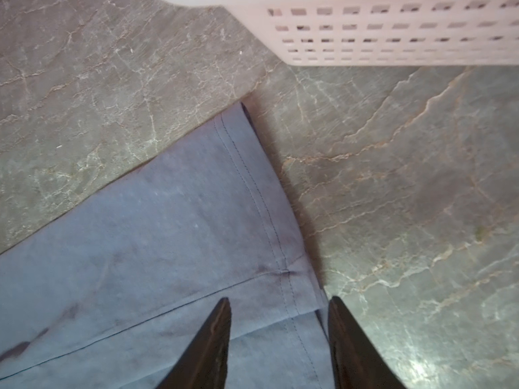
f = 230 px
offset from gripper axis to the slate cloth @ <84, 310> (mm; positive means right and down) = (-161, +89)
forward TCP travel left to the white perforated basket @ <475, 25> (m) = 0.045
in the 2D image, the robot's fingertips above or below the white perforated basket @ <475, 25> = below
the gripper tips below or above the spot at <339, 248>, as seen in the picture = below
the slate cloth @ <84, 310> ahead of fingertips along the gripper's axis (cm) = 6.6
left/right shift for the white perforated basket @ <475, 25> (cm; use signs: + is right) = +8.2
